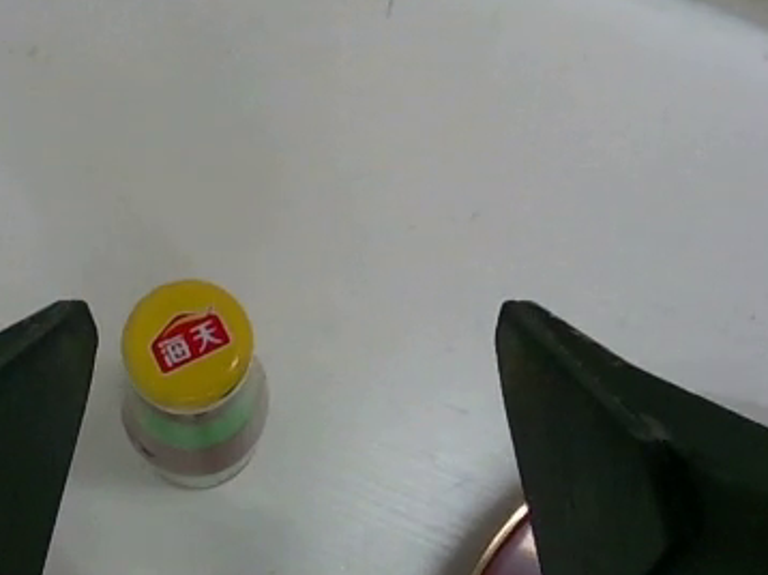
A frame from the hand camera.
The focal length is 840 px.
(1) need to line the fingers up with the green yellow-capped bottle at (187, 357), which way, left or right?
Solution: left
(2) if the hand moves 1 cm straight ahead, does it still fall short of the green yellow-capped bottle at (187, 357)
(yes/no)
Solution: yes
